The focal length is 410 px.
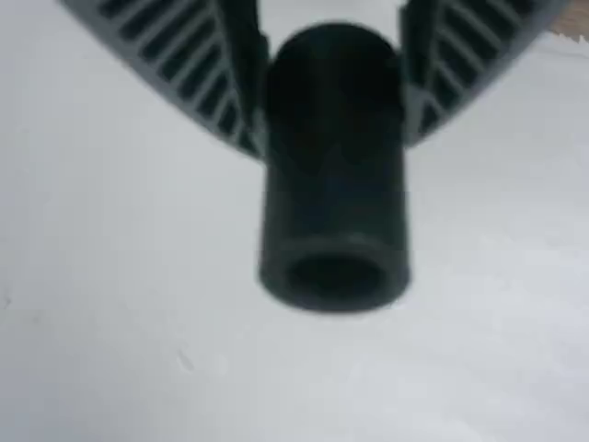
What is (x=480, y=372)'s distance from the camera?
0.252 m

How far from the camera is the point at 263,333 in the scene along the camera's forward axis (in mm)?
255

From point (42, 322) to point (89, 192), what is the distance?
3.41 inches

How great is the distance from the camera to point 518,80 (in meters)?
0.244

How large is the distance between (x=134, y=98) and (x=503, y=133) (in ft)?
0.724

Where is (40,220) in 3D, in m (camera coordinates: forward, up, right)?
(0.256, 0.001, -0.162)

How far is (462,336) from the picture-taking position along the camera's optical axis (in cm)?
25.1

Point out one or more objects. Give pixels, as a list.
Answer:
- sleeve [333, 239]

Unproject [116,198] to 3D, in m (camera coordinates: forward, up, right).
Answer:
(0.254, 0.014, -0.115)

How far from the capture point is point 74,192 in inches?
10.01

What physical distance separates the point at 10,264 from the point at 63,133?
3.46 inches

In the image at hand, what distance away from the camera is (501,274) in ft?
0.817

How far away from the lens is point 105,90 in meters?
0.251

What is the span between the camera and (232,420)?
0.259 meters

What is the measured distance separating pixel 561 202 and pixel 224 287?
0.208m
